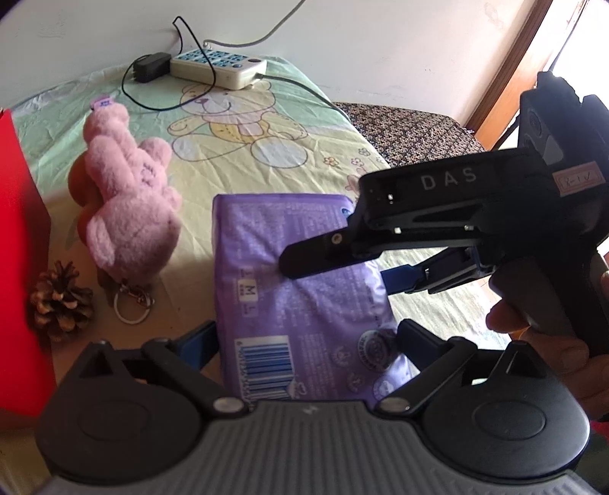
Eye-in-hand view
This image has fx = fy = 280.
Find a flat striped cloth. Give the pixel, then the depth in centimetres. Not in the image
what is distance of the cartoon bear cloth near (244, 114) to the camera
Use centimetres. About 33.6cm
